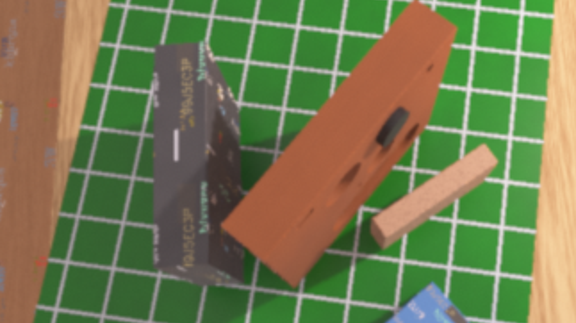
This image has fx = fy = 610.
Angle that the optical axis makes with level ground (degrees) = 72
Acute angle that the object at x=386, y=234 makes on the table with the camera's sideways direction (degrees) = 33
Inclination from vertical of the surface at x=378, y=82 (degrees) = 90
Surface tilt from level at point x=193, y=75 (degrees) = 0
